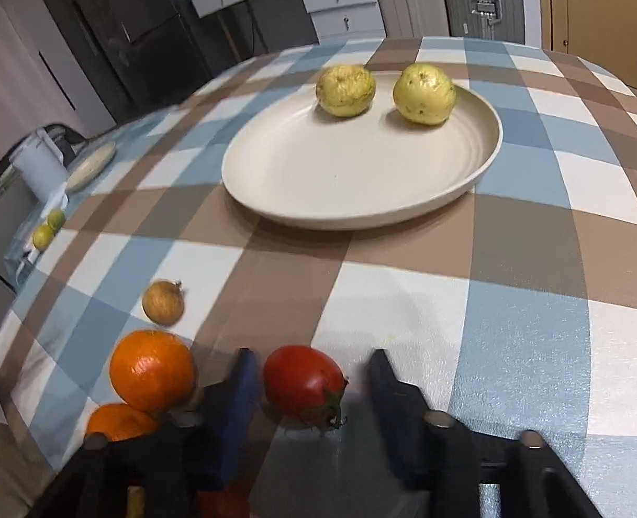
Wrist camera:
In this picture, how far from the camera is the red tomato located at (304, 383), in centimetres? 10.8 cm
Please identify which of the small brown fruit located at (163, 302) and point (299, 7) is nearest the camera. the small brown fruit located at (163, 302)
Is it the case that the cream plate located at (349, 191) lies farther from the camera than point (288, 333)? yes
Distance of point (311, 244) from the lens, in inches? 7.2 in
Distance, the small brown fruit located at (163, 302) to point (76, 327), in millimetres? 115 mm
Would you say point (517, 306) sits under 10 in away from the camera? yes
